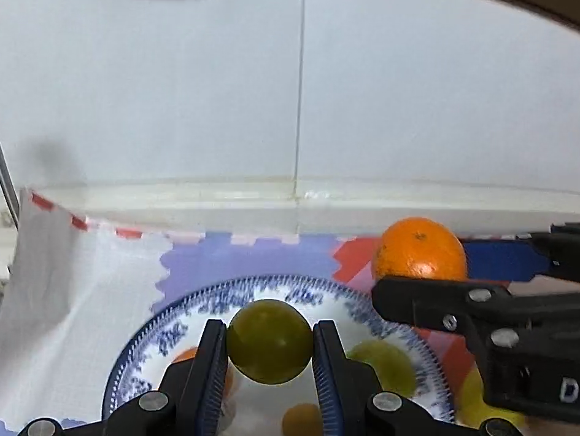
Which has the larger distance to the camera, the larger green fruit near <268, 337> or the small orange near <415, 246>?
small orange
Would a ruler show the larger green fruit near <268, 337> as wider than 2.1 inches?
no
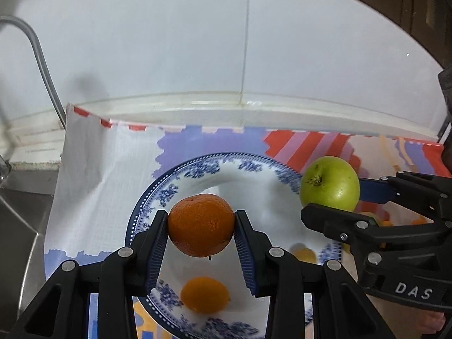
Which has the larger distance to the camera, the small orange fruit near <202, 221> or the blue-patterned plate near <253, 183>?
blue-patterned plate
